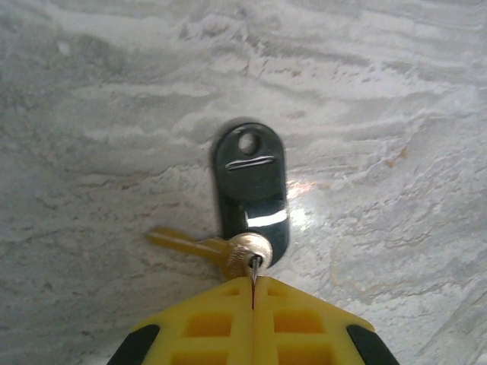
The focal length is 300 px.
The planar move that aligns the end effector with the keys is 0.007 meters left and 0.013 meters up.
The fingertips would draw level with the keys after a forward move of 0.005 meters.
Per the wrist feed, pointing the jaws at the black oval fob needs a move up.
